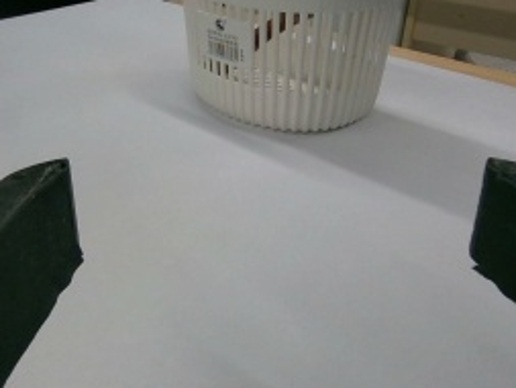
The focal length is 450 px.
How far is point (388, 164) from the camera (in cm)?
27.0
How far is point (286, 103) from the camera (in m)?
0.28
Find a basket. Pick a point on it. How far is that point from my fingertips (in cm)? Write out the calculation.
Where the fingertips would meet: at (270, 175), depth ≈ 11.2 cm
Basket: at (288, 35), depth ≈ 26.0 cm
Forward = object depth - fingertip depth = 26.0 - 11.2 = 14.8 cm
Right of the fingertips ≈ 2.2 cm
Down from the fingertips ≈ -7.3 cm
Straight-line distance = sqrt(forward^2 + right^2 + down^2) = sqrt(14.8^2 + 2.2^2 + (-7.3)^2) = 16.6 cm
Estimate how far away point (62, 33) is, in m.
0.50
